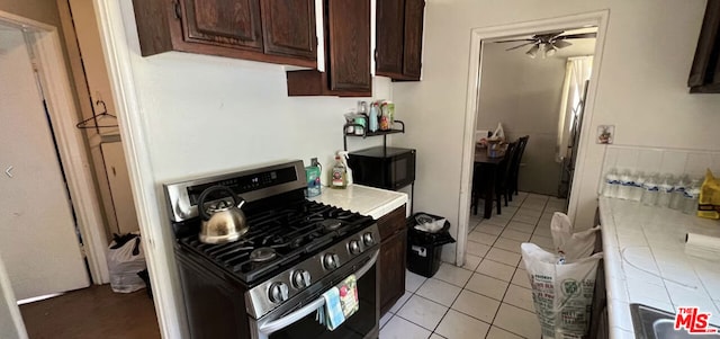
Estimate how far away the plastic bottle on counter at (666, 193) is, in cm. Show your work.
Opposite edges: (669, 174), (661, 206)
Real size ≈ 18.4 cm
Size in pixels = √((669 − 661)² + (206 − 174)²) = 33 px
Focal length ≈ 290 px
Distance from the camera = focal length × real size / size in pixels = 290 × 18.4 / 33 = 161.7 cm
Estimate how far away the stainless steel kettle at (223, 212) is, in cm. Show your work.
Opposite edges: (223, 185), (223, 243)
Real size ≈ 25.2 cm
Size in pixels = 243 − 185 = 58 px
Distance from the camera = focal length × real size / size in pixels = 290 × 25.2 / 58 = 126.0 cm
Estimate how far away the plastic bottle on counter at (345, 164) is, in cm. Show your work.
Opposite edges: (342, 150), (349, 185)
Real size ≈ 26.7 cm
Size in pixels = √((349 − 342)² + (185 − 150)²) = 36 px
Distance from the camera = focal length × real size / size in pixels = 290 × 26.7 / 36 = 215.1 cm
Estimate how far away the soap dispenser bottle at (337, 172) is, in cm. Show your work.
Opposite edges: (339, 151), (339, 188)
Real size ≈ 26.8 cm
Size in pixels = 188 − 151 = 37 px
Distance from the camera = focal length × real size / size in pixels = 290 × 26.8 / 37 = 210.1 cm
